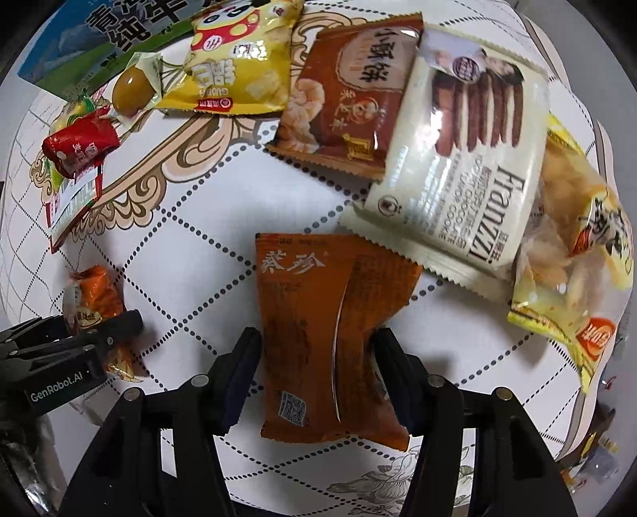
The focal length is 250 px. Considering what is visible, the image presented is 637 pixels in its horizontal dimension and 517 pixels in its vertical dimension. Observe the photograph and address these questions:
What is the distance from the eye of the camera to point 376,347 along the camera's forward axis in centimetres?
9.6

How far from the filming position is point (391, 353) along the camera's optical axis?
87 mm

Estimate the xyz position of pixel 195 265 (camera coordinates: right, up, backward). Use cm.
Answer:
(-7.4, 0.2, -14.1)

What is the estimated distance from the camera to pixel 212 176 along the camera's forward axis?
135 mm

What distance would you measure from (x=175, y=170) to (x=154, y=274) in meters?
0.073

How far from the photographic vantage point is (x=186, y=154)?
137 millimetres

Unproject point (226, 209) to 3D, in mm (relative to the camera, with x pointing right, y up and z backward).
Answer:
(-51, 33, -134)

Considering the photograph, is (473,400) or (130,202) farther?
(130,202)

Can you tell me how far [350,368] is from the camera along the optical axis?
0.307ft

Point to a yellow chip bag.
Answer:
(238, 60)

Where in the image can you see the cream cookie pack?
[458, 158]

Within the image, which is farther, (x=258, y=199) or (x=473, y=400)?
(x=258, y=199)

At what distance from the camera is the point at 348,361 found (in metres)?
0.094

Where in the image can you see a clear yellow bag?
(573, 246)

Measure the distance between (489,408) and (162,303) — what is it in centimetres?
18.5

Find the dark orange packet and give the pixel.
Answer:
(318, 318)

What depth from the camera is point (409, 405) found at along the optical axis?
0.061 metres

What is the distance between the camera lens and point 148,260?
0.482 ft

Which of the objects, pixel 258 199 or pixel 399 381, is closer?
pixel 399 381

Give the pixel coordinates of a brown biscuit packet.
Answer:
(350, 92)

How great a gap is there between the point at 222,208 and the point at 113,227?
0.367ft
